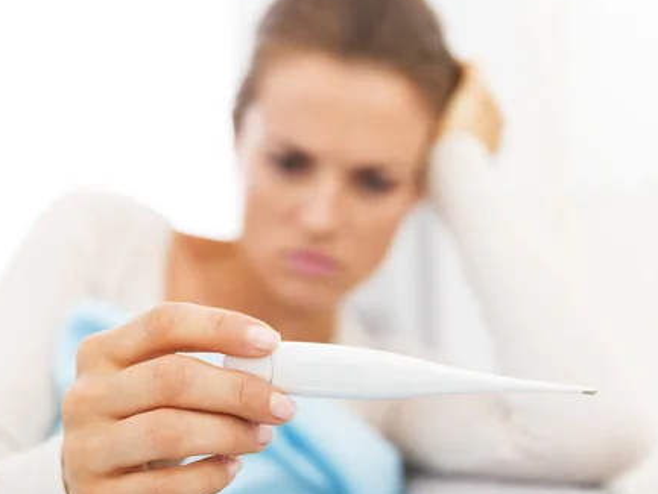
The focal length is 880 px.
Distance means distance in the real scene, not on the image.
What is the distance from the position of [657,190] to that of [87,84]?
1.08 meters

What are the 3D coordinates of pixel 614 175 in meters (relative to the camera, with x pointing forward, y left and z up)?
(1.42, -0.45, 0.11)

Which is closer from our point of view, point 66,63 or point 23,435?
point 23,435

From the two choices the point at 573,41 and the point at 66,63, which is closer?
the point at 573,41

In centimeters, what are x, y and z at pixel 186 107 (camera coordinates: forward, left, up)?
(176, 29, 28)

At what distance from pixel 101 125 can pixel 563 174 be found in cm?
88

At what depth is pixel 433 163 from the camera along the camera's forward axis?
0.97 metres

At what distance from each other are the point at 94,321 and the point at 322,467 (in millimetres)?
215

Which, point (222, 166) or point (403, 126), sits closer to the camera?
point (403, 126)

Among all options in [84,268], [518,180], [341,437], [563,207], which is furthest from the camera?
[518,180]

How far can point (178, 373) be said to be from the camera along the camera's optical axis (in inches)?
15.5

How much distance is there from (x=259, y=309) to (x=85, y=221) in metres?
0.22

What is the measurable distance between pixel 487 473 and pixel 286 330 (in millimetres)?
282

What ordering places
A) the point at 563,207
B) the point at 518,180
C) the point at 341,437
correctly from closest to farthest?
the point at 341,437, the point at 563,207, the point at 518,180

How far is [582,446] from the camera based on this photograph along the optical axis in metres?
0.75

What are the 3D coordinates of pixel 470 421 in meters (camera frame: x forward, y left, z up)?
(0.80, -0.13, -0.16)

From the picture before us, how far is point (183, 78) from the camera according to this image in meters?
1.76

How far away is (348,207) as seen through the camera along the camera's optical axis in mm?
844

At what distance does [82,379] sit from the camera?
428 mm

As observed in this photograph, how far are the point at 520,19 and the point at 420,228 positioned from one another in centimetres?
41

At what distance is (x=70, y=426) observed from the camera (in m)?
0.43

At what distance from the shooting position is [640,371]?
1.21m

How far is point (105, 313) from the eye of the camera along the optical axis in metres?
0.71
